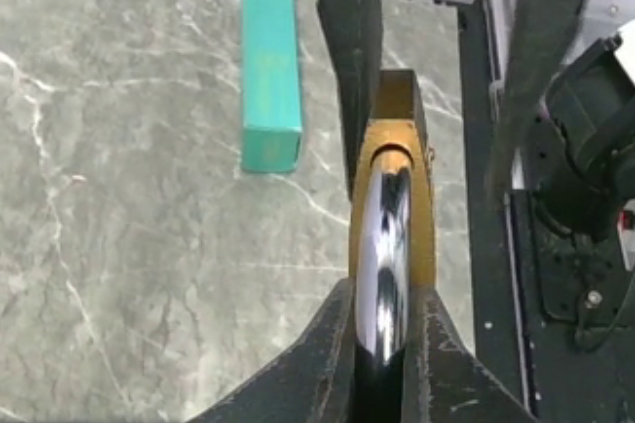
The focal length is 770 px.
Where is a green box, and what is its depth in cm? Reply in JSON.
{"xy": [267, 18], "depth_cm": 59.1}
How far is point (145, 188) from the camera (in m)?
0.531
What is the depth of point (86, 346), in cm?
45.5
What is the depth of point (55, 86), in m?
0.566
